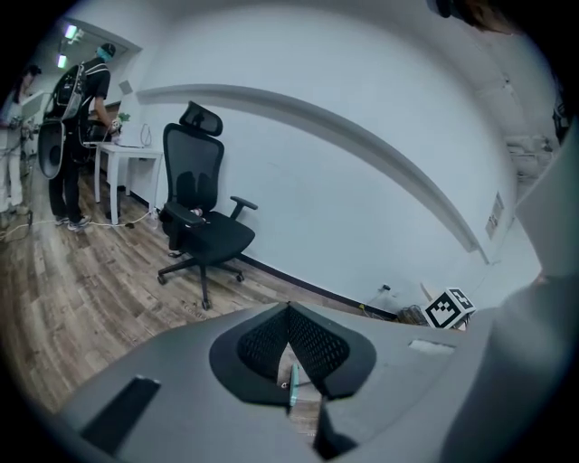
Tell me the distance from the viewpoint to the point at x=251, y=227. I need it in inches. About 49.7 inches from the camera.
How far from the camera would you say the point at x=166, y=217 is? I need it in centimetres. Maybe 65.6 centimetres.
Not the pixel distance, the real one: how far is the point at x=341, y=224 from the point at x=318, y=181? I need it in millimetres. They're about 414 millimetres apart.
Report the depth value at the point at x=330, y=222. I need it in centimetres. It's 114.4 centimetres away.
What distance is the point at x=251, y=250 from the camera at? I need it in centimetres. Estimated at 135.3 centimetres.
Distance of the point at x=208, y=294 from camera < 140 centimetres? yes
